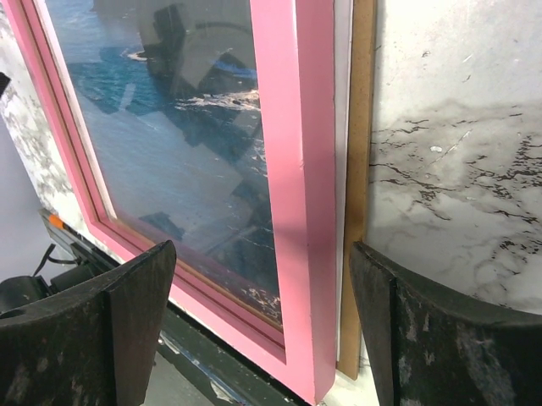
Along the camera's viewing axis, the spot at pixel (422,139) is 118 mm out.
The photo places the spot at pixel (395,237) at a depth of 141 mm.
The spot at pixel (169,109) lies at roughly 207 mm from the camera.
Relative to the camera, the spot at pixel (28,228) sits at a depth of 712 mm.
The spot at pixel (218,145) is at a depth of 189 mm.
